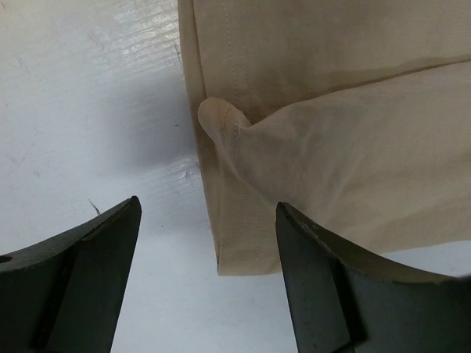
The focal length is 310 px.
<question>How deep is the tan cloth located at (266, 46) relative to the fingertips, in the gripper's pointing direction?</question>
<answer>6.1cm</answer>
<question>Operator check: the tan cloth located at (266, 46) left or right of TCP?</question>
<answer>right</answer>
